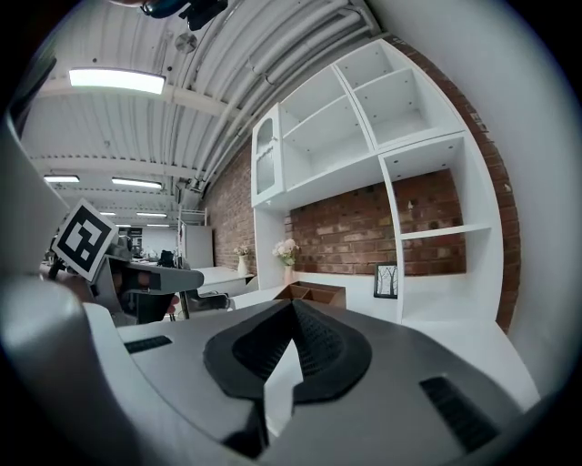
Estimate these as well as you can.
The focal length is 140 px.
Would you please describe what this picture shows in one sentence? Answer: A wide-angle view from a gripper shows a white shelving unit against a brick wall, with flowers in a vase, a small framed picture and a large workspace with ceiling lights in the background.
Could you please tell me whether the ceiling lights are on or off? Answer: They are on
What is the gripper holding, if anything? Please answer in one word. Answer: Nothing
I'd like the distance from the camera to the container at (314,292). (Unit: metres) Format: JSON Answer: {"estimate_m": 0.40}
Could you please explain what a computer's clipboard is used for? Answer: It temporarily stores copied or cut content so that it can be pasted somewhere else.
